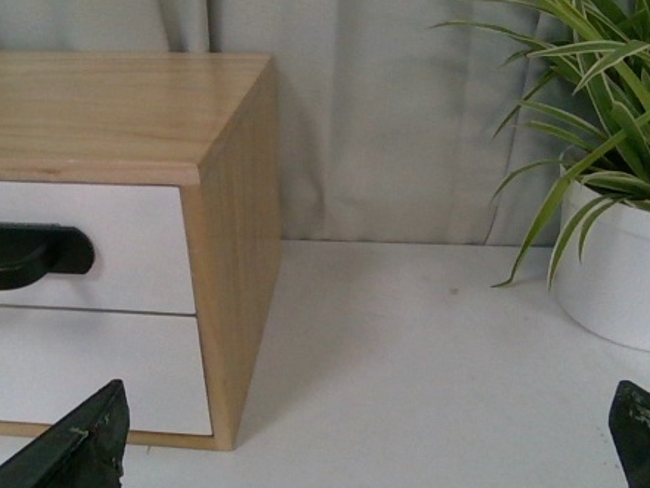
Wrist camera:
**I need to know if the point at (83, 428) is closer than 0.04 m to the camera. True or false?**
False

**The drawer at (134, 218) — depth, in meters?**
0.300 m

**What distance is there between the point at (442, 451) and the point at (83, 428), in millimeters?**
353 mm

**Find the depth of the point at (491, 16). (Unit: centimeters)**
50.7 cm

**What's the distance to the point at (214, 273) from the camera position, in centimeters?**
32.1 cm

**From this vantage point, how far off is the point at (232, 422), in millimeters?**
386 mm

